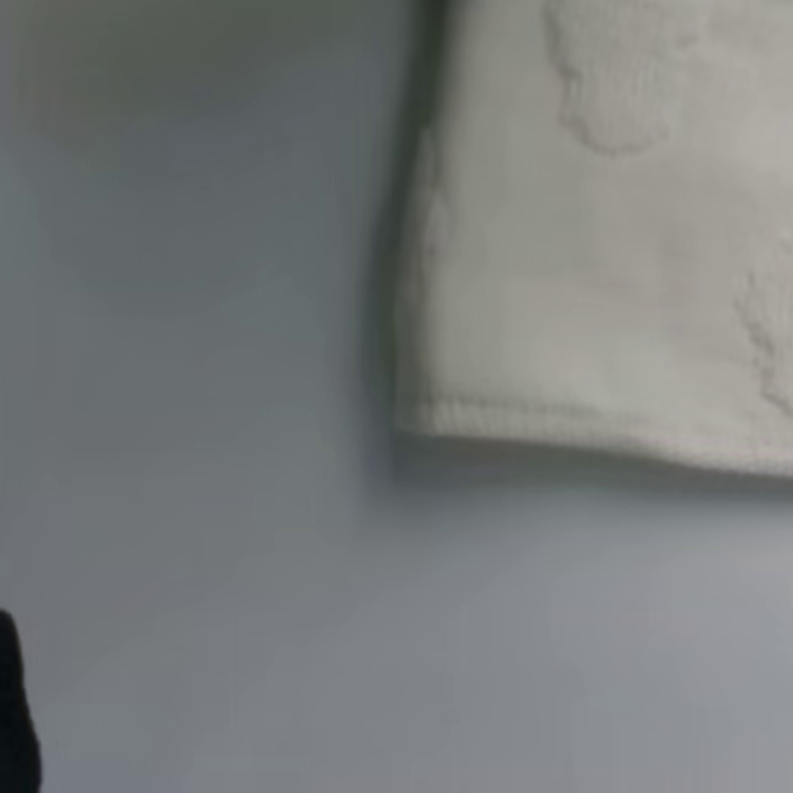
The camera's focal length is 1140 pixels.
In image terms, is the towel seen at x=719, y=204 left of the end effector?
No
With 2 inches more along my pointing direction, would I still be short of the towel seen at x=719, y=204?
Yes
